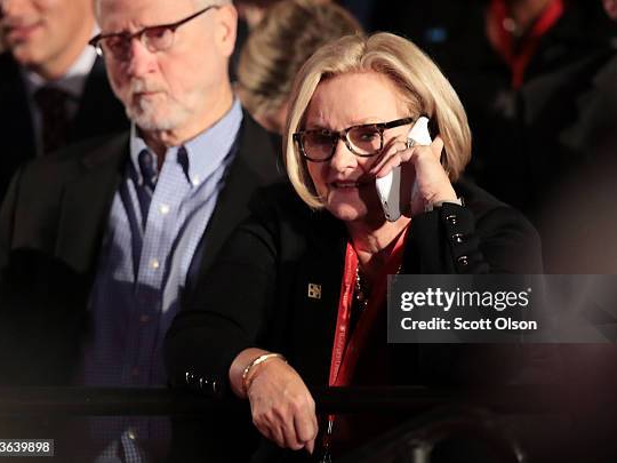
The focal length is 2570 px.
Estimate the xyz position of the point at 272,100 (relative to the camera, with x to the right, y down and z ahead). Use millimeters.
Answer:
(-114, -415, 8126)

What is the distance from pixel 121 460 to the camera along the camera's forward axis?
6.02 meters

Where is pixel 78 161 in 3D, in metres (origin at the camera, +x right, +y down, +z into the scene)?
(-0.67, -0.20, 7.45)

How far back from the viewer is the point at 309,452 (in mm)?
5379

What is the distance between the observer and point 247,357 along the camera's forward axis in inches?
210

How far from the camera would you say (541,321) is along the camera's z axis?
5.13 metres

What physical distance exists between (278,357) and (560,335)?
1.98 feet

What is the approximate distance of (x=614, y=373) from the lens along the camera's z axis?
15.9 feet

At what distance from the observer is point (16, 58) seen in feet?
30.0

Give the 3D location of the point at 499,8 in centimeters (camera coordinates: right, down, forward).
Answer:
(72, -84, 968)

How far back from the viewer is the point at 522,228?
5650 mm

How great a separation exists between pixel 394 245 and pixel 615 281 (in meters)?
0.71

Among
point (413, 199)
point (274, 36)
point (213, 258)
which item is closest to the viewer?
point (413, 199)

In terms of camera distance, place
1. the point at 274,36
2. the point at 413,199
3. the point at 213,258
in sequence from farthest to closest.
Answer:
the point at 274,36 > the point at 213,258 > the point at 413,199

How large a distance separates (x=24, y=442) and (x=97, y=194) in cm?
182

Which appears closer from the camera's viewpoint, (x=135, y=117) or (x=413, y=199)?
(x=413, y=199)

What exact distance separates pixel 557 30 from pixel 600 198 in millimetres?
1991

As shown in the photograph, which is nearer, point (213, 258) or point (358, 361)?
point (358, 361)

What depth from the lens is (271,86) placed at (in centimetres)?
813

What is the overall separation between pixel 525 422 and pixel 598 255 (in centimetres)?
245

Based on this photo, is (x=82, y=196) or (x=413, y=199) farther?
(x=82, y=196)

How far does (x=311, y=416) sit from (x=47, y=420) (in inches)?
38.0

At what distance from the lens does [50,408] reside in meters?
5.10
